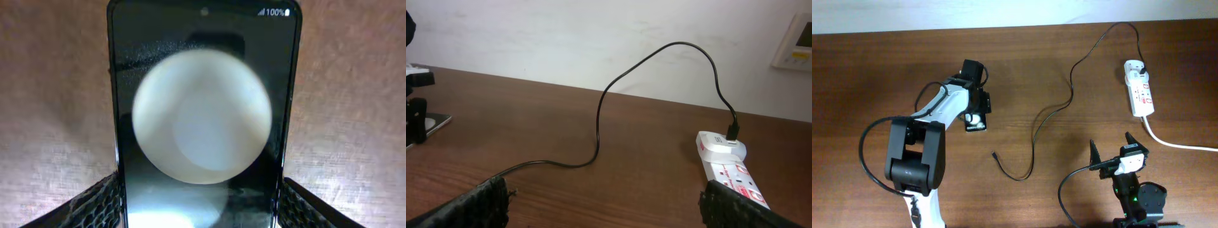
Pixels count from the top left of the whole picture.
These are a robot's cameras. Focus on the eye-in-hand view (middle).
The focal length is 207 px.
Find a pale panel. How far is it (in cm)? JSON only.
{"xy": [796, 41], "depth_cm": 48.7}
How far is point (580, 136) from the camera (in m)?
0.422
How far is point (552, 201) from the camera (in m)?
0.284
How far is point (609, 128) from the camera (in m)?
0.456
